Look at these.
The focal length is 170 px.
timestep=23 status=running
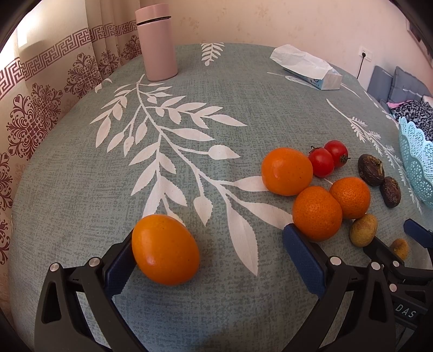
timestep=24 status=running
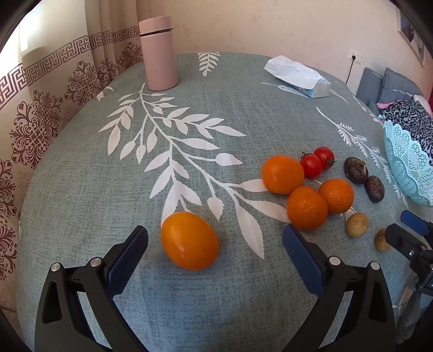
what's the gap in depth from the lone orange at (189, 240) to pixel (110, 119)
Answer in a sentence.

I'd say 11.9 cm.

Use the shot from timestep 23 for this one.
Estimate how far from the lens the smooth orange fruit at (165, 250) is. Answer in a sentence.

It's 7.6 cm away.

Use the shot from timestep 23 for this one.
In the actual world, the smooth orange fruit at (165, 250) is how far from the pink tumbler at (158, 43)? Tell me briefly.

approx 31.3 cm

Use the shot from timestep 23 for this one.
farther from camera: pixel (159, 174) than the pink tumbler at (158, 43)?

No

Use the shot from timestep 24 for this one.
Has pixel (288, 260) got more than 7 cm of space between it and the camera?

Yes

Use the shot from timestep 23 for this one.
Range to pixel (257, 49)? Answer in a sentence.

Its depth is about 34.5 cm.

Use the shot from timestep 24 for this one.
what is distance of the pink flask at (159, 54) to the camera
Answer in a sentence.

The camera is 23.3 cm from the pink flask at (159, 54).

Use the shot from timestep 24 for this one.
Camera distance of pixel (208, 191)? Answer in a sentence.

It's 15.5 cm away.

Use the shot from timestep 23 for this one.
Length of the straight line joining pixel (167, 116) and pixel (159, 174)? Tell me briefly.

Roughly 8.7 cm.

